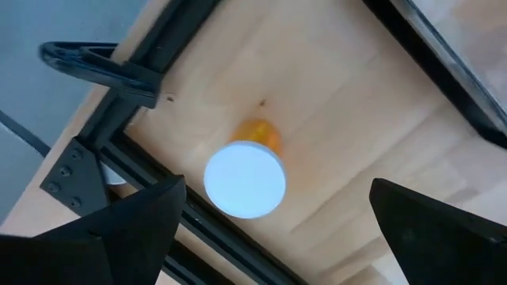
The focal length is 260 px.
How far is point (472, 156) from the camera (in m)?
0.19
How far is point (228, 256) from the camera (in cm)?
22.0
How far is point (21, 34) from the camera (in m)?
1.07
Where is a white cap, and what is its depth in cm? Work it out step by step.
Pixel: (245, 171)
Edges: (203, 179), (285, 179)
Size in the image = 285 - 203 = 82 px
True size ≈ 4.5 cm
Depth = focal length · true size / size in the image = 260 · 4.5 / 82 = 14.3 cm
